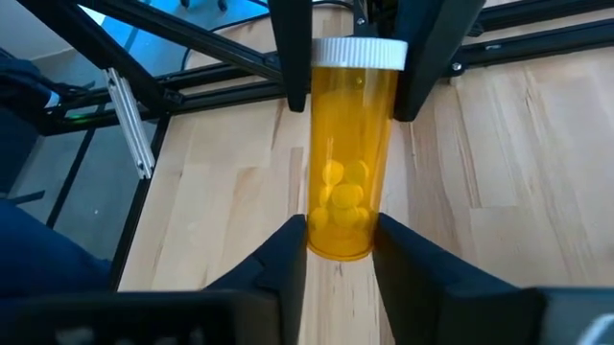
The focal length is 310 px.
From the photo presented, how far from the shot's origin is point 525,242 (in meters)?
0.270

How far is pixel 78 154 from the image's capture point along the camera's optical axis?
1.848 meters

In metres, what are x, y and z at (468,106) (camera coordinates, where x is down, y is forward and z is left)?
(-0.073, 0.341, -0.172)

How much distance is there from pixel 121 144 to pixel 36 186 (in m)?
0.731

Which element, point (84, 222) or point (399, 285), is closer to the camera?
point (399, 285)

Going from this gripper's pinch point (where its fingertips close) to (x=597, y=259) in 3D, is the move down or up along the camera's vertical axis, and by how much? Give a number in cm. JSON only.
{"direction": "down", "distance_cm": 5.2}

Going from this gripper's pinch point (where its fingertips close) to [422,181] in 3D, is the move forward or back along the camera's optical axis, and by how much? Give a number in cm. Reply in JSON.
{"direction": "forward", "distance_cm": 21.2}

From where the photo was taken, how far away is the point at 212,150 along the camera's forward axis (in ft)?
1.395

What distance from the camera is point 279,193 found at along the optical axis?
0.365 m

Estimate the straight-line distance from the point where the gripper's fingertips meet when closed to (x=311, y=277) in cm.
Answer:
22.1

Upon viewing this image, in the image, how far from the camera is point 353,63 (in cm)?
7.8

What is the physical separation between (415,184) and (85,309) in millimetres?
316

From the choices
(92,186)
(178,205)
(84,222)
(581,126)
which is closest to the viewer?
(581,126)

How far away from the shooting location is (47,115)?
52.9 centimetres

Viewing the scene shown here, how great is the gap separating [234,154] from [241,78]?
0.126m

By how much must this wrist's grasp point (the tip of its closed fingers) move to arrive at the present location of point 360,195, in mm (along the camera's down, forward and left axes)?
(-12, -18, -3)

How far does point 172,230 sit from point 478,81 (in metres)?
0.406

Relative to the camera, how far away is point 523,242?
27.0 cm

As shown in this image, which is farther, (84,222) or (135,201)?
(84,222)

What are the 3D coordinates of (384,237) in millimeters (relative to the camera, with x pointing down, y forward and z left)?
(18, 88, -20)

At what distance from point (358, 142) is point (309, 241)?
37 millimetres

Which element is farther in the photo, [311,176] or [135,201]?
[135,201]

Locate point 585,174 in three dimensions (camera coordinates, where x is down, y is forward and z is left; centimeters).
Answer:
(0.2, 27.9, -24.7)

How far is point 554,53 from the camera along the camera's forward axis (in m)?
0.335

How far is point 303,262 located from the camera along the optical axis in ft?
0.293

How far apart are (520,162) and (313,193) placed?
0.942 ft

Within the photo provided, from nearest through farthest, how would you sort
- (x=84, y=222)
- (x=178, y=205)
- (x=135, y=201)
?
(x=178, y=205)
(x=135, y=201)
(x=84, y=222)
